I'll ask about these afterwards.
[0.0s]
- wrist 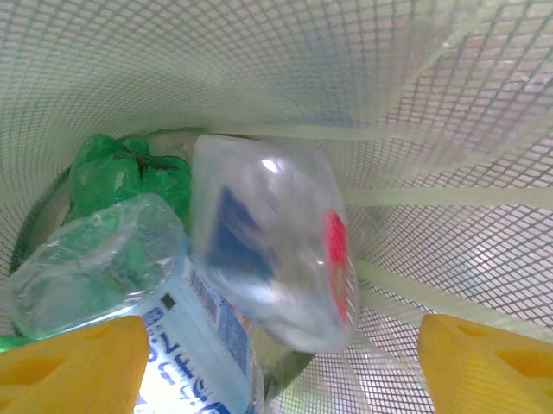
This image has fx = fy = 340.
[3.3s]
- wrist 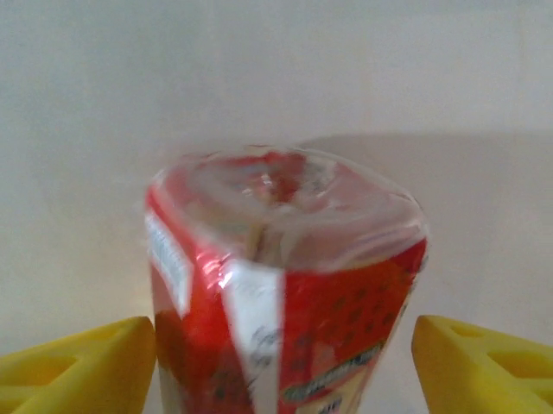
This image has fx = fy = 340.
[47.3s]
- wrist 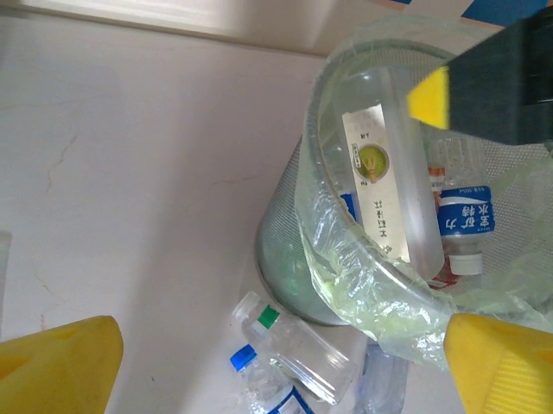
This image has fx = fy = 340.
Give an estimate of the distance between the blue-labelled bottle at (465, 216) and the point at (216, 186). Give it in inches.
13.2 inches
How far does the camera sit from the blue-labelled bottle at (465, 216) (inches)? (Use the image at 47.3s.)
13.2 inches
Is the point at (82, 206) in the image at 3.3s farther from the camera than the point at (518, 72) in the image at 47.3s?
no
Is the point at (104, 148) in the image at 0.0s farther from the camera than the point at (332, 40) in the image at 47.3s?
no
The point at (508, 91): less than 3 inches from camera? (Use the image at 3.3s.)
no
